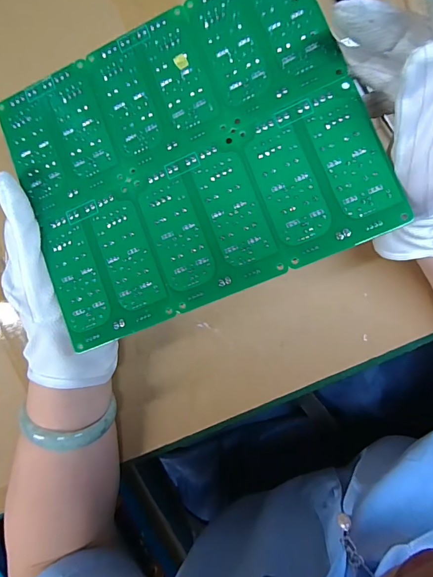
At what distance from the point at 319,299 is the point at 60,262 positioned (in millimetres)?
215

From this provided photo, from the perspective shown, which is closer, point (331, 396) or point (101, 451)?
point (101, 451)

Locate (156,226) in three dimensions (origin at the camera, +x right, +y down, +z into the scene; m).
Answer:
(-0.036, -0.037, 0.222)

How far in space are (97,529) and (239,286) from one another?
249 millimetres

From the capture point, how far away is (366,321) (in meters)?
0.33

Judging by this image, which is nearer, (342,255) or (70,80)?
(70,80)

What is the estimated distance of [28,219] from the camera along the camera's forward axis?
23.0 centimetres

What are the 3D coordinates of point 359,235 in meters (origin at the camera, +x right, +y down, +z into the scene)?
(0.078, -0.029, 0.198)

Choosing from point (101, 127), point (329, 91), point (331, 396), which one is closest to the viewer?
point (329, 91)

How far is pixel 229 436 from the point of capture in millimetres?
465

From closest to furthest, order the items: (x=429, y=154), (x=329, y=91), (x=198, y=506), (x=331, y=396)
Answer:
(x=429, y=154) < (x=329, y=91) < (x=331, y=396) < (x=198, y=506)

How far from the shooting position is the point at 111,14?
298 mm

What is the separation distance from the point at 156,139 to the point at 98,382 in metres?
0.18

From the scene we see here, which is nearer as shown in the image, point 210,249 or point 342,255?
point 210,249

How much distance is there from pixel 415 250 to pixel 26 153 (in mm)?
265

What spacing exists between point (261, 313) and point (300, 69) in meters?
0.19

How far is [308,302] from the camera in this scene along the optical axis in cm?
32.8

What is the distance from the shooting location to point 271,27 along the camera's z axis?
20.8 centimetres

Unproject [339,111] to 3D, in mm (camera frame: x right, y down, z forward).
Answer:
(68, -98, 200)

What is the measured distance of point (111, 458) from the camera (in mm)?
314

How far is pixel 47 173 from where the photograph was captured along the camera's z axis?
0.779 ft

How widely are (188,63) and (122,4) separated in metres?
0.14

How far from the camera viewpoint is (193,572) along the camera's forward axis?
0.894 feet
